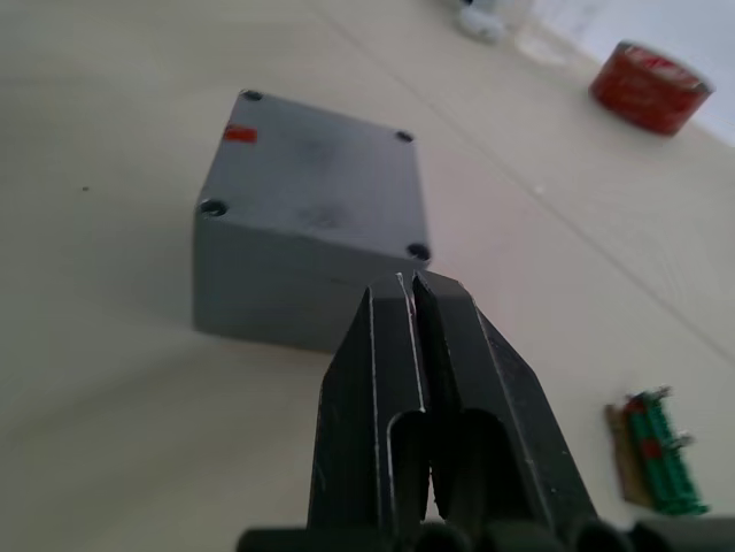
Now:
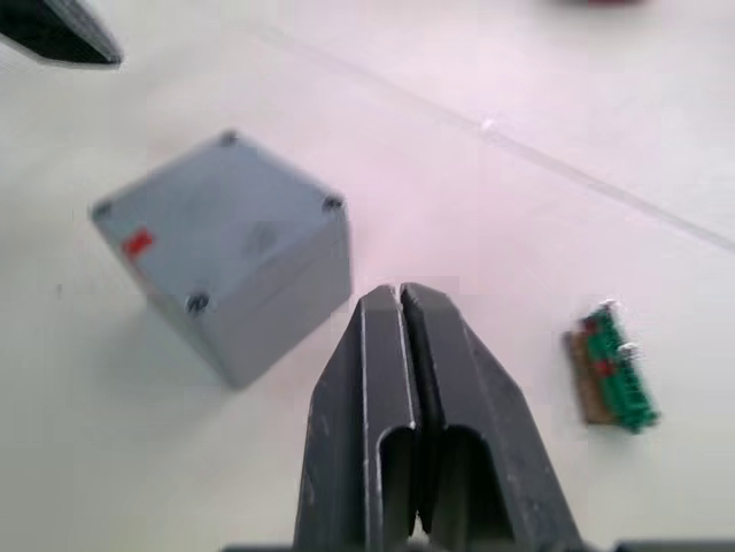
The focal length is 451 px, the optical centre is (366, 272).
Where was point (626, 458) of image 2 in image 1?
out of view
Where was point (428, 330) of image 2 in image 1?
on the gripper
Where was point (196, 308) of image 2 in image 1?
moved
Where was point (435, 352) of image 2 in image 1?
on the gripper
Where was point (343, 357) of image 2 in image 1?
on the gripper
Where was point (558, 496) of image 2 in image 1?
on the gripper
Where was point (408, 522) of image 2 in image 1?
on the gripper
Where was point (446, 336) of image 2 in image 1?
on the gripper
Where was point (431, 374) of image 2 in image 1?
on the gripper
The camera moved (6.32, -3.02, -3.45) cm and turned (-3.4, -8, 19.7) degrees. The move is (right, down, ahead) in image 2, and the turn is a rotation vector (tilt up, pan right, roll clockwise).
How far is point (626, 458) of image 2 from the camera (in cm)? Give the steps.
In image 1: out of view, so can't triangulate
Depth ≈ 16.4 cm
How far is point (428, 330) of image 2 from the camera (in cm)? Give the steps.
In image 1: it moves with the camera, so can't triangulate
Depth ≈ 7.3 cm
